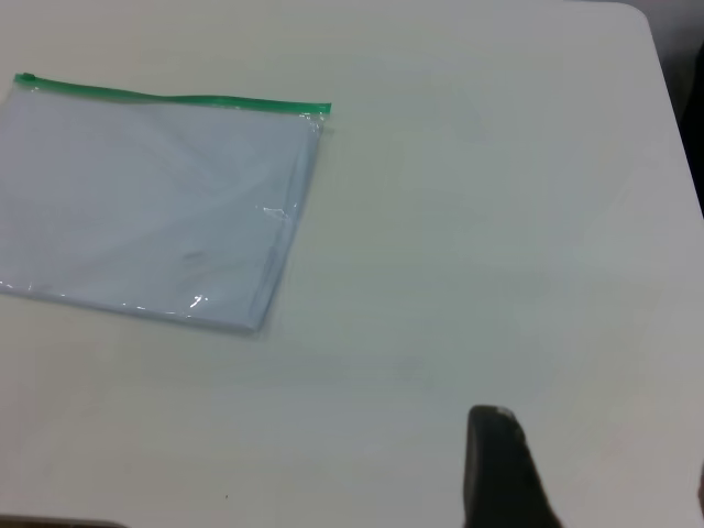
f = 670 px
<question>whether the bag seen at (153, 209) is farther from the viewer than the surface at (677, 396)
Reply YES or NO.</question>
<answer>YES</answer>
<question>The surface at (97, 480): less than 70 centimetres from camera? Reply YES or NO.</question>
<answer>YES</answer>
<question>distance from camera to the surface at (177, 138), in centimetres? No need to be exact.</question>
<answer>62 centimetres</answer>
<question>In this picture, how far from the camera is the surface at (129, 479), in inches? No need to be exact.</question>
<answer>18 inches</answer>
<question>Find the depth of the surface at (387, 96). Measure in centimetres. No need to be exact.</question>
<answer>65 centimetres</answer>
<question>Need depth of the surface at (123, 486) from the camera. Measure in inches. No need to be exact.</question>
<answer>18 inches</answer>
